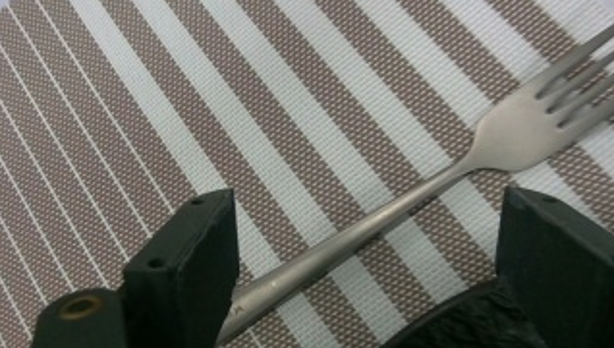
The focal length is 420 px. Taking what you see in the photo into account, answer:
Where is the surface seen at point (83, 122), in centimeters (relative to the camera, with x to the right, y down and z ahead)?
(-9.2, -2.1, 17.9)

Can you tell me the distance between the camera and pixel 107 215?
169 millimetres

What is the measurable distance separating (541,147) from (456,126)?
28 millimetres

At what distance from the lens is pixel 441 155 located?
139 millimetres

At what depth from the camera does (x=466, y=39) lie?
5.66 inches

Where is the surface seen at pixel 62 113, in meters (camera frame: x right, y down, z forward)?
(-0.102, -0.025, 0.182)

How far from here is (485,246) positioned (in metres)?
0.13

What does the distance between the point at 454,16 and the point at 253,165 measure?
0.09 metres

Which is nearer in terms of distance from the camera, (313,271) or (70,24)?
(313,271)

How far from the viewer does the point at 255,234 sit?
152 mm

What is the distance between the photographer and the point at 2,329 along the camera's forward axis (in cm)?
17.3

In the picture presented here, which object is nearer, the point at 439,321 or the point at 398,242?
the point at 439,321

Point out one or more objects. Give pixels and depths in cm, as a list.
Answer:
- fork (468, 161): 13.4 cm
- striped mat (118, 99): 17.7 cm

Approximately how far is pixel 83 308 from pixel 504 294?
0.10 metres

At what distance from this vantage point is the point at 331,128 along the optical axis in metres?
0.15

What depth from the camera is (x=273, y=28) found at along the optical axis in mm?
164

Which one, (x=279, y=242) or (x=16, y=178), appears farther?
(x=16, y=178)

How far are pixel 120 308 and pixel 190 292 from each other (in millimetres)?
11
